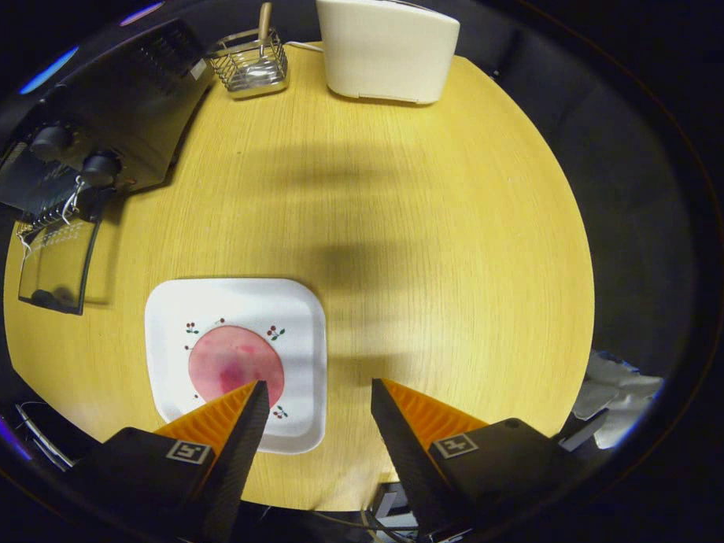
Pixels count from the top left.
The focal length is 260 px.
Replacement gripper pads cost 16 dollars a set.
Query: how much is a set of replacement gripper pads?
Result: 16 dollars
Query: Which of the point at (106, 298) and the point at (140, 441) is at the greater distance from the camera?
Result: the point at (106, 298)
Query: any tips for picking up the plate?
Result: Grip it by the rim and keep it level so the item on it doesn't slide off.
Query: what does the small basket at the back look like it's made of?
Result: It looks like metal wire.
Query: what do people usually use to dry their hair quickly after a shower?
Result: a hair dryer
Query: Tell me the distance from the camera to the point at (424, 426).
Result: 3.4 inches
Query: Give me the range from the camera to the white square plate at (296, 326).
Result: 7.2 inches
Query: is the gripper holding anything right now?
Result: No, the fingers are open with nothing between them.
